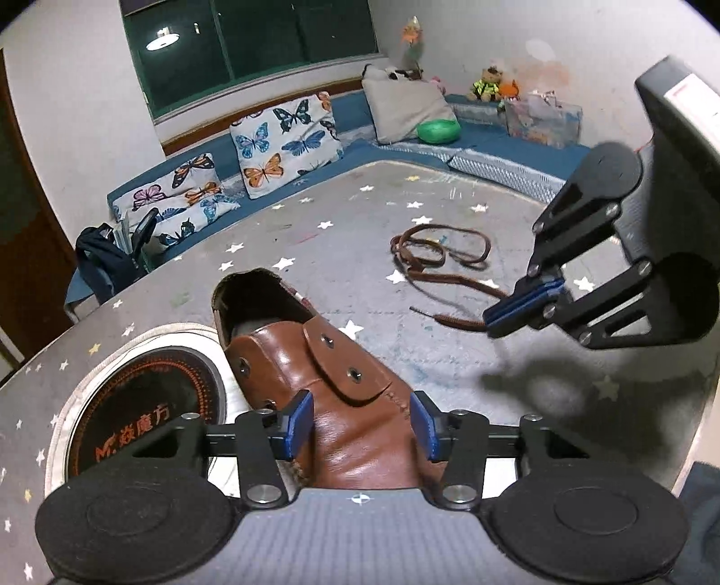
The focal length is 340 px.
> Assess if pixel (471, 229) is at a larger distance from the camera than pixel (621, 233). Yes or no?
Yes
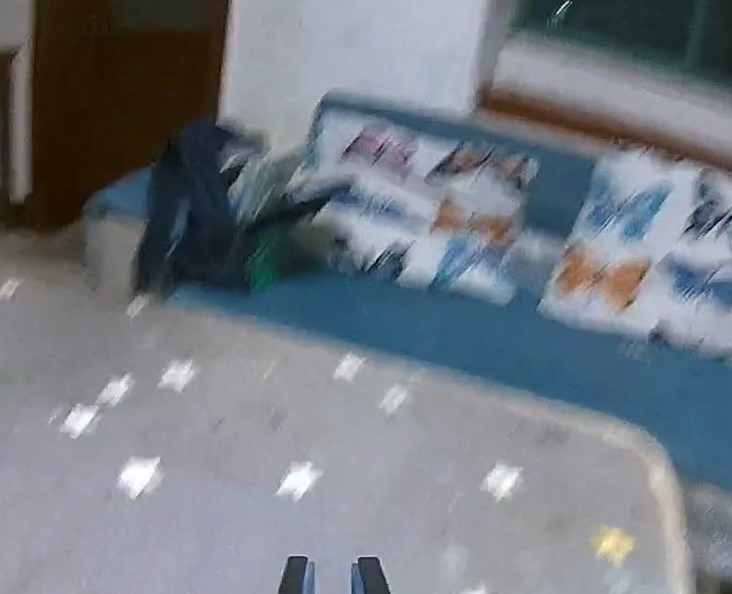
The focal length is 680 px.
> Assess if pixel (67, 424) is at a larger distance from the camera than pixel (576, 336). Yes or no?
No
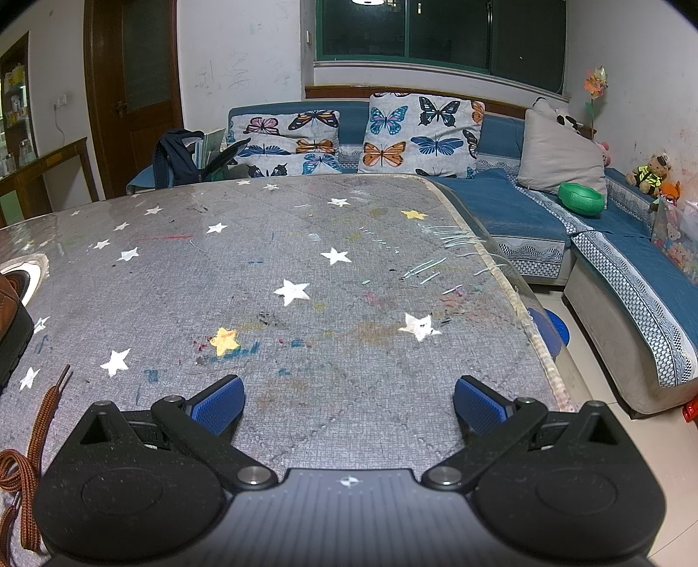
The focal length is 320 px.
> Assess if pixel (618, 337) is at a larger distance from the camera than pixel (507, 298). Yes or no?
Yes
